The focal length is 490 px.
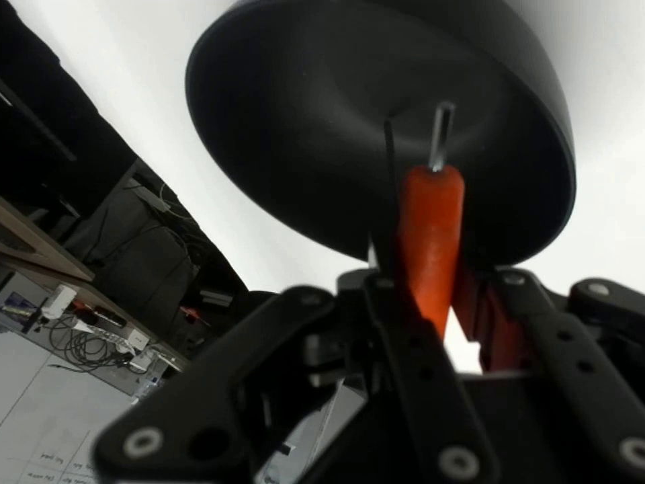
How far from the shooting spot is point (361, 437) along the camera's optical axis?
79mm

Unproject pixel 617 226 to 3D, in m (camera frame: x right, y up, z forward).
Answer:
(0.182, 0.009, 0.291)

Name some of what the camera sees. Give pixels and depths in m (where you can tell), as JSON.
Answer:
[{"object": "orange-red handle", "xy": [433, 229], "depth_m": 0.145}, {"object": "black bowl", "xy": [263, 115]}]

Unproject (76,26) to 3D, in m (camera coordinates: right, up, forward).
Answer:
(-0.170, 0.150, 0.357)

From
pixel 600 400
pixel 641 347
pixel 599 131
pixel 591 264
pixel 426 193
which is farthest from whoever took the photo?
pixel 591 264

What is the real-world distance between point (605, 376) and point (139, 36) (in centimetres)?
35.5

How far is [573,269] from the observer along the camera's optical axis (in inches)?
13.37

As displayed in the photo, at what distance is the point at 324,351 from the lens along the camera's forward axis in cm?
11.9

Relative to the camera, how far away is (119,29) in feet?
1.135

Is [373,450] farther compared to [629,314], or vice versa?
[629,314]

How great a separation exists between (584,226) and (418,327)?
0.837ft

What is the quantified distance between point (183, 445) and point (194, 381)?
0.014 meters

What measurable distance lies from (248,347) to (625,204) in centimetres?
26.4

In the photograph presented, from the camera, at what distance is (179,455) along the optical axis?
78mm

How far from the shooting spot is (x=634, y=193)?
26.7 centimetres

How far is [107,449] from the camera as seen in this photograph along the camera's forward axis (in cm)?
7.5

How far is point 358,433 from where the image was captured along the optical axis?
8.0 cm
